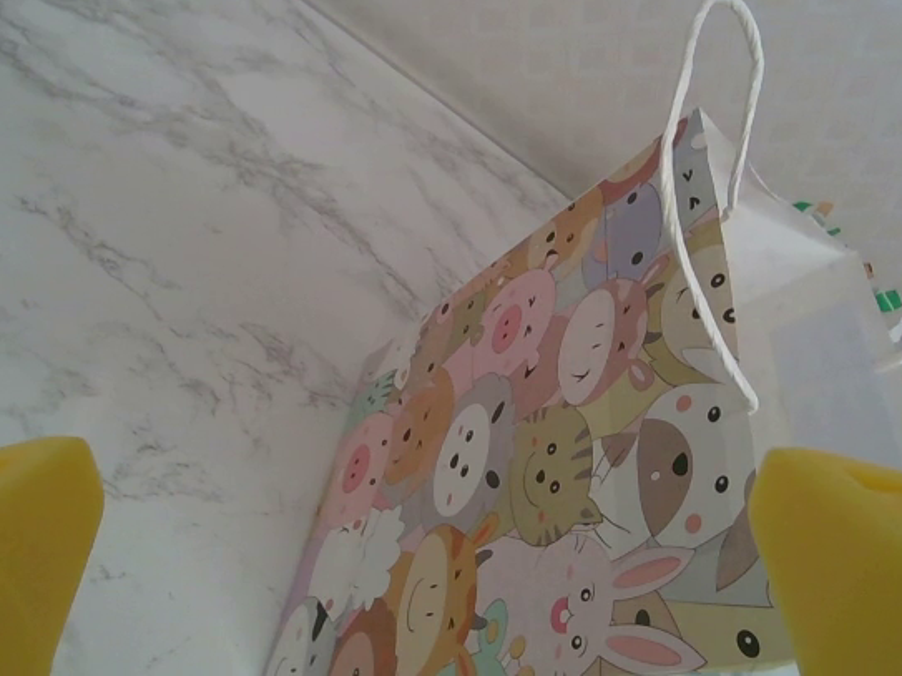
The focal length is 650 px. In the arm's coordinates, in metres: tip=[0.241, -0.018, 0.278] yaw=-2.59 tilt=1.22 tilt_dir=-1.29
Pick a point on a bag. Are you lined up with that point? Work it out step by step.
Bag: pixel (534, 509)
Where the gripper would land if lowered straight down: (54, 635)
Offset right in the picture ≈ 0.109 m
Offset up in the picture ≈ 0.034 m
Picture right, in the arm's axes = (cos(yaw), sin(yaw)) = (cos(-2.59), sin(-2.59)) = (-0.852, -0.524)
Picture up, in the arm's axes = (-sin(yaw), cos(yaw)) = (0.524, -0.852)
Move = offset right × picture right + offset up × picture up = 0.109 × (-0.852, -0.524) + 0.034 × (0.524, -0.852) = (-0.075, -0.086) m
Target = tip + move = (0.241, -0.018) + (-0.075, -0.086) = (0.166, -0.104) m
Distance to move = √((-0.075)² + (-0.086)²) = 0.114 m
Lined up (within 0.02 m)? 0.114 ≥ 0.02, so no
